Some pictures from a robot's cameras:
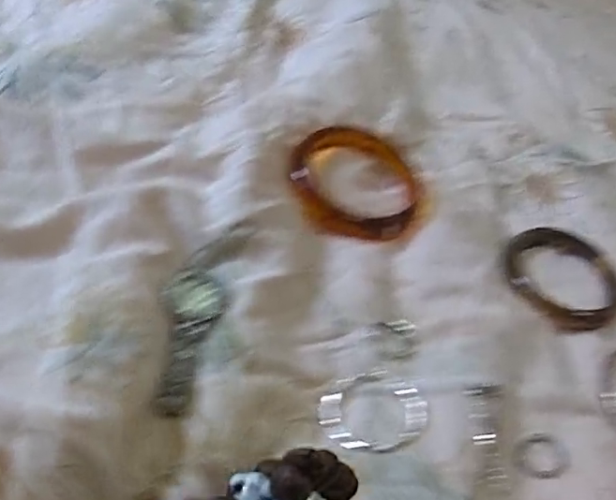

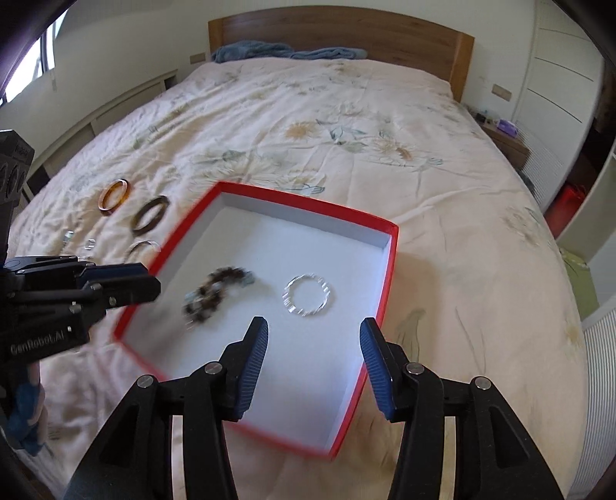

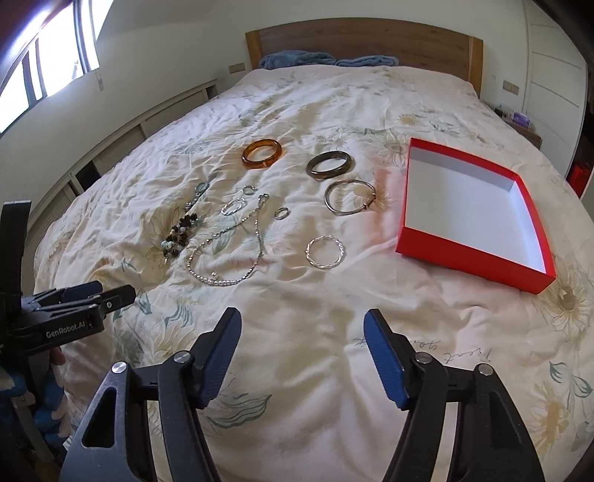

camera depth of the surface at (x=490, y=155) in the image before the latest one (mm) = 435
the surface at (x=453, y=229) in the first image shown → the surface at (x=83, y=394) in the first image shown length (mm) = 220
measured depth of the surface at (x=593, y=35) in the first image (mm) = 923
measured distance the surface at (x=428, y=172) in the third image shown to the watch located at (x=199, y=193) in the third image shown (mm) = 364
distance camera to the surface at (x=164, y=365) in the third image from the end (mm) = 204
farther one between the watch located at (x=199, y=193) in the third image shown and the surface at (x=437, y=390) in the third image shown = watch located at (x=199, y=193) in the third image shown
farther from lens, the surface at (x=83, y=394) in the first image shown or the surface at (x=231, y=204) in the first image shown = surface at (x=231, y=204) in the first image shown
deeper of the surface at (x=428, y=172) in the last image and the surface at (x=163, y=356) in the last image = surface at (x=428, y=172) in the last image
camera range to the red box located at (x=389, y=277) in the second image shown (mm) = 184
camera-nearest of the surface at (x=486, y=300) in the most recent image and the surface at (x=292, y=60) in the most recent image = surface at (x=486, y=300) in the most recent image
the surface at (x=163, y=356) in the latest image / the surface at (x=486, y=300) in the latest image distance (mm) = 309
